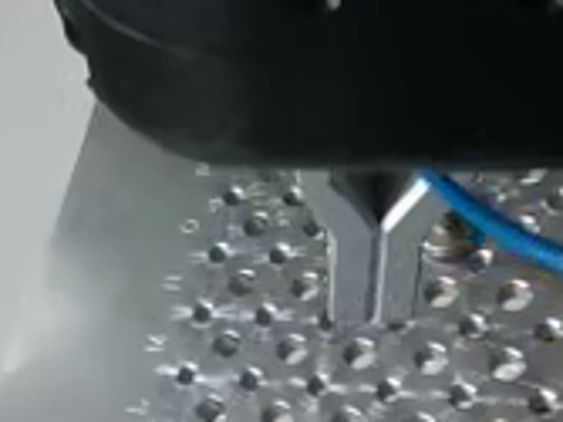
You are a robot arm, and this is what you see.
From the viewpoint of this photo, the spot at (257, 396) is 284 mm away.
In this image, the depth of the spot at (254, 376) is roughly 289 mm.
The actual distance between the spot at (257, 396) and the spot at (291, 366) is close to 13 mm.
